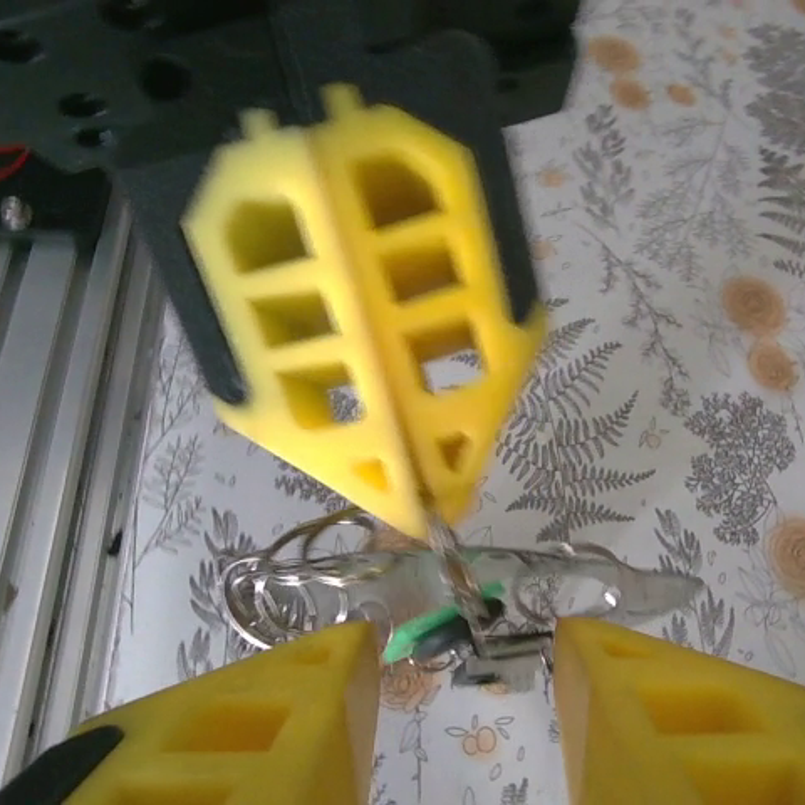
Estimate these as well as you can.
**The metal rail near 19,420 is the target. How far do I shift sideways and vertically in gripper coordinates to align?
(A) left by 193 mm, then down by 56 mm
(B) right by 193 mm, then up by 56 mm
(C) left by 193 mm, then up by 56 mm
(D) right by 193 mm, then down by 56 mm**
(A)

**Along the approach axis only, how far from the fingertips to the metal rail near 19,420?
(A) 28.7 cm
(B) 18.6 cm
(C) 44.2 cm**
(B)

